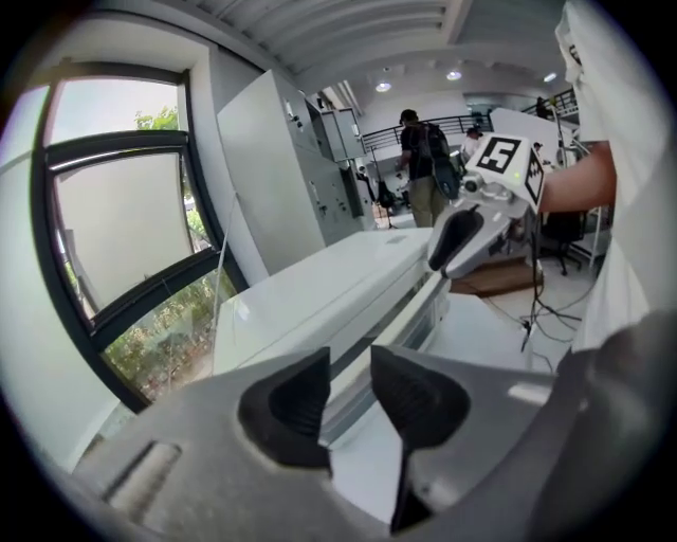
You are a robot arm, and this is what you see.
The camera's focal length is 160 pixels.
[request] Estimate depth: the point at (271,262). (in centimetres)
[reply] 84.2 cm
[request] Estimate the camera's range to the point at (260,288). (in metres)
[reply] 0.290 m
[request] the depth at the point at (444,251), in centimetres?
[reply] 19.6 cm
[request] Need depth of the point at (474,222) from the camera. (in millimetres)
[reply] 174 mm
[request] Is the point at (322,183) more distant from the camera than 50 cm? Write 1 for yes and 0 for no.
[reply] 1
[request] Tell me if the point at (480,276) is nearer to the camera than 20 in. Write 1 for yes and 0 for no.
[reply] 0
